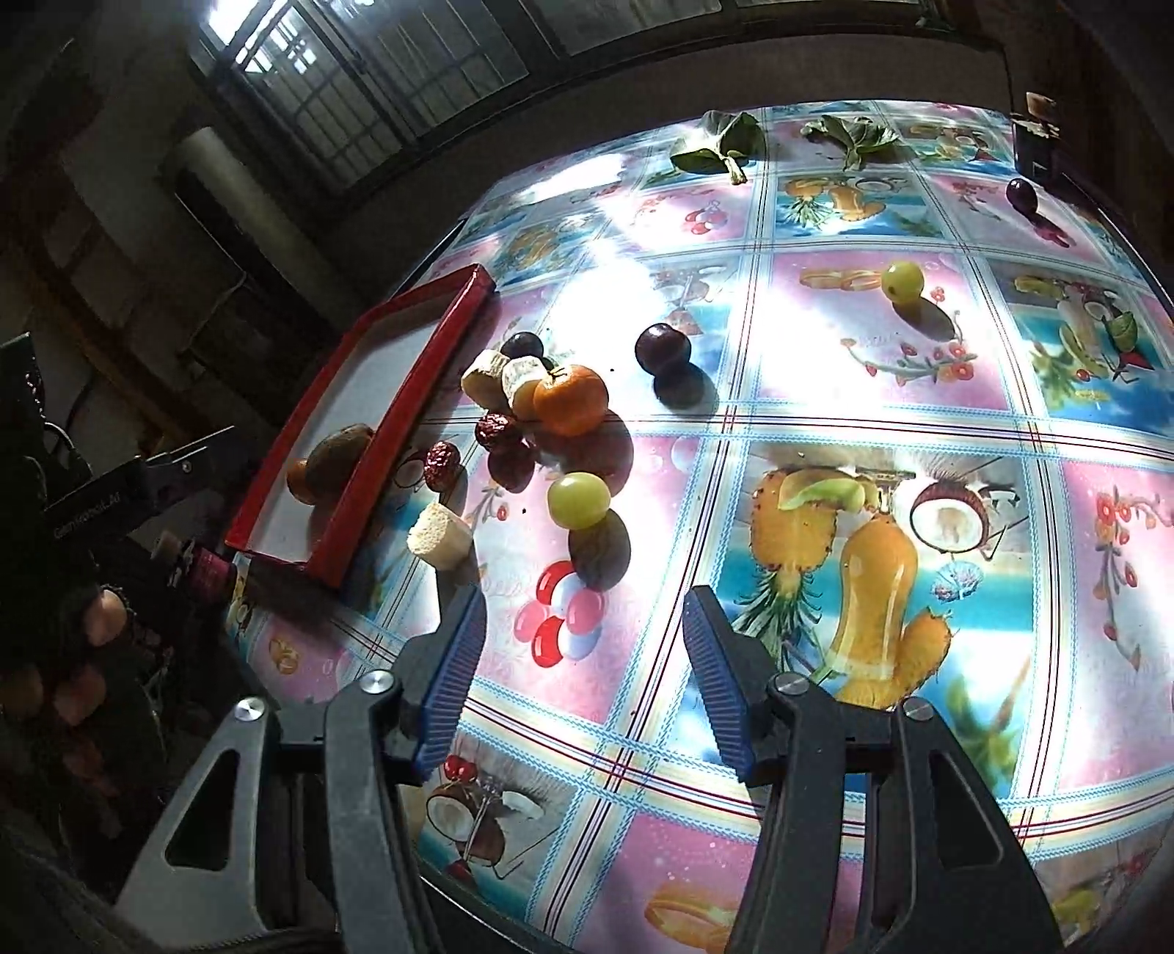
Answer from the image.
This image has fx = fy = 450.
Input: Measure the width of the green grape at (579,498) from the image. I need it in mm. Answer in JSON.
Output: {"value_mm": 26}
